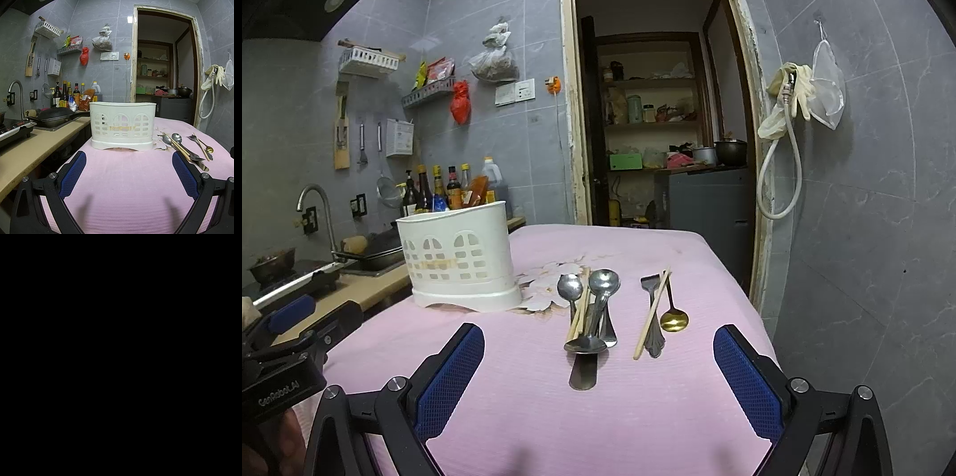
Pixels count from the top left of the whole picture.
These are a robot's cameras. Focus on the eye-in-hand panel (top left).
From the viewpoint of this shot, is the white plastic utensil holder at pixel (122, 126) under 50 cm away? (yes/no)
Yes.
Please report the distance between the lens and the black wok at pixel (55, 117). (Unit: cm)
54.5 cm.
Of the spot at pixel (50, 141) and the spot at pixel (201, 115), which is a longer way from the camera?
The spot at pixel (201, 115).
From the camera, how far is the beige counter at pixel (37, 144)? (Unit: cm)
29.4 cm.
